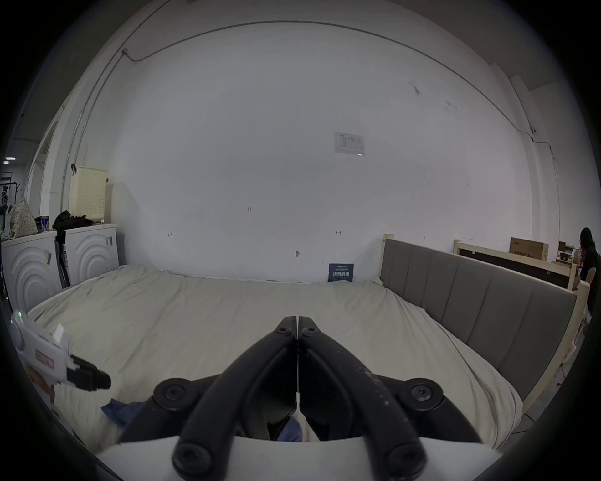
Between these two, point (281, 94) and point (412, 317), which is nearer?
point (412, 317)

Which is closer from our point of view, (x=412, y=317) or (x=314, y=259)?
(x=412, y=317)

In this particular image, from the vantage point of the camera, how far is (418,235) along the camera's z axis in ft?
3.972

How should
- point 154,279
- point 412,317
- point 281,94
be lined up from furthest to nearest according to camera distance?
point 281,94 > point 154,279 > point 412,317

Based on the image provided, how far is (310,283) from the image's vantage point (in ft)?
3.966

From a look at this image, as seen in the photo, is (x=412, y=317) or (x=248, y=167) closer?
(x=412, y=317)

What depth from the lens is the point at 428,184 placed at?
1166 millimetres

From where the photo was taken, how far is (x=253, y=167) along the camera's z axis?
1101 millimetres

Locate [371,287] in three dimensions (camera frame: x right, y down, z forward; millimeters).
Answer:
(434, 285, 1009)

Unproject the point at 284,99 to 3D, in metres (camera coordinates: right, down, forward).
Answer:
(-0.121, -1.043, 1.041)

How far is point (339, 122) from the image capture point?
1.085 m

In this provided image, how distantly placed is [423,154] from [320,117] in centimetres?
90.0

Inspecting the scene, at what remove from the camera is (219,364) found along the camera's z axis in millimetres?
383

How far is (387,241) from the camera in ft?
3.587

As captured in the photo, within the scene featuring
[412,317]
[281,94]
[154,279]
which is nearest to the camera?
[412,317]

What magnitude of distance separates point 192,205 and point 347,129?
4.071 feet

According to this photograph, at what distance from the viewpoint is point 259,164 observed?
110.0cm

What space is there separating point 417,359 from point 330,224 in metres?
0.931

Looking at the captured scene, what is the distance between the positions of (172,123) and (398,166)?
6.113 ft

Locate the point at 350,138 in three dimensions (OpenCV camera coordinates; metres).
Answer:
(0.353, -0.732, 1.105)

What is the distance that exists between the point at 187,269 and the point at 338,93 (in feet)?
5.855

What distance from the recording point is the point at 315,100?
1.053 m

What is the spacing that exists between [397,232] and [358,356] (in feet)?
3.341
